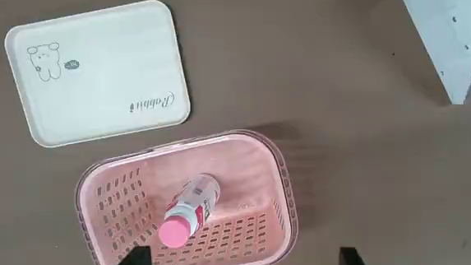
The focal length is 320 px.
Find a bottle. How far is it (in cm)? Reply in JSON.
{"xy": [187, 213], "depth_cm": 43.3}
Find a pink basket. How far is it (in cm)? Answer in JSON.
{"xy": [125, 193], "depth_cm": 54.0}
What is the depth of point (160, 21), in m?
0.56
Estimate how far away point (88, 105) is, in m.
0.59
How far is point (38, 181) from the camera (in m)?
0.61
